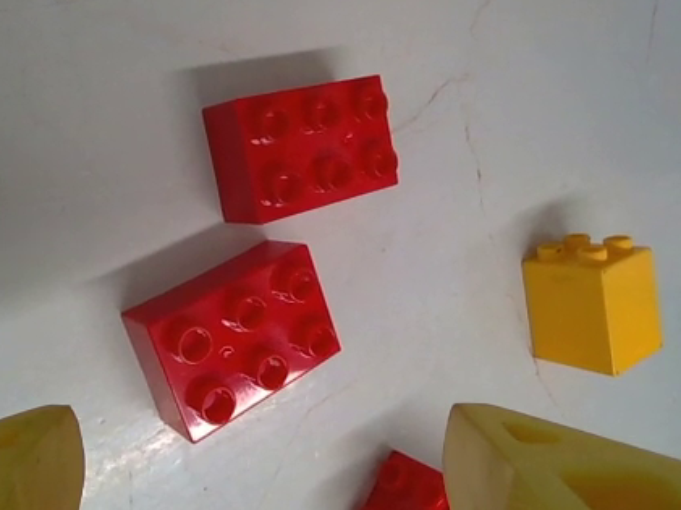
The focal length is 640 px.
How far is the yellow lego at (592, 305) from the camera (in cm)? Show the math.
Actual size ~ 5.1 cm
Opposite edges: (584, 234), (601, 372)
Apparent size = sqrt((601 - 584)**2 + (372 - 234)**2) = 139 px
Depth = focal length * actual size / apparent size = 640 * 5.1 / 139 = 23.5 cm
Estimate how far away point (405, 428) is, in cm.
20.9
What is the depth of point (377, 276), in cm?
20.2
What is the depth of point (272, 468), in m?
0.18
